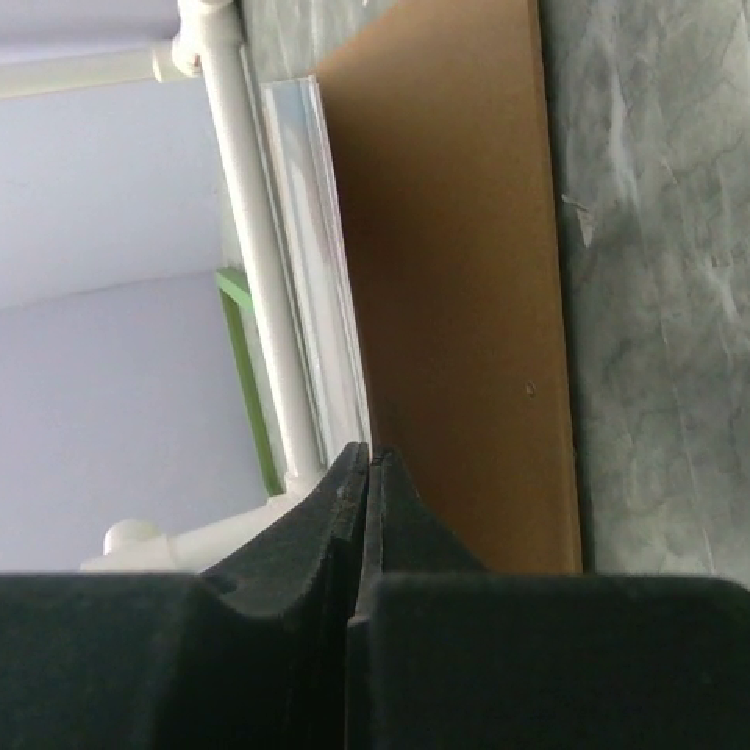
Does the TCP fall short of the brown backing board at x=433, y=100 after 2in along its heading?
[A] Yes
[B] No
A
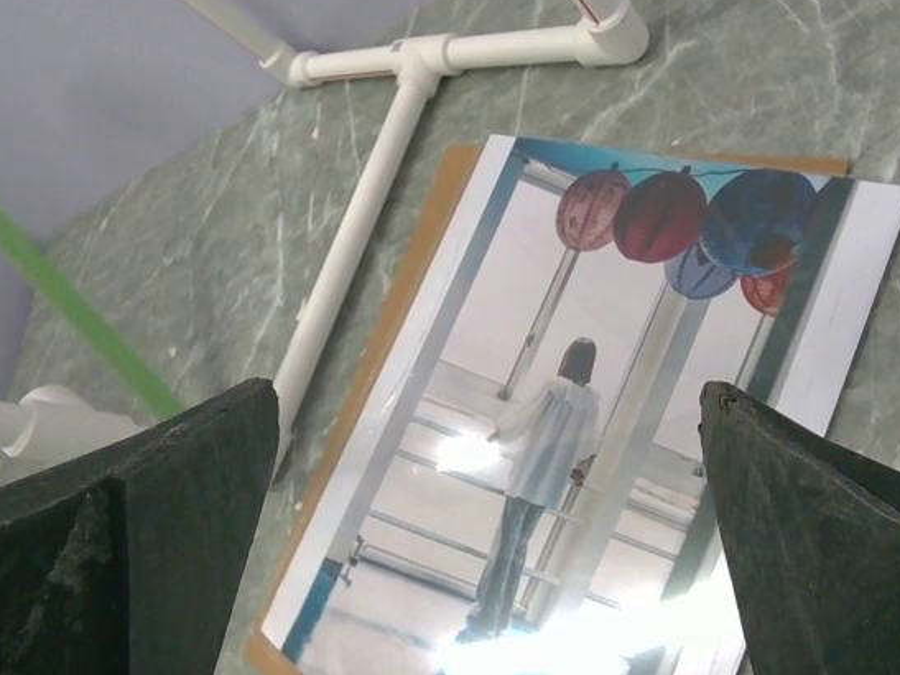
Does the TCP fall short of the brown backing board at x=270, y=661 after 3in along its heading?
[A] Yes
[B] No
B
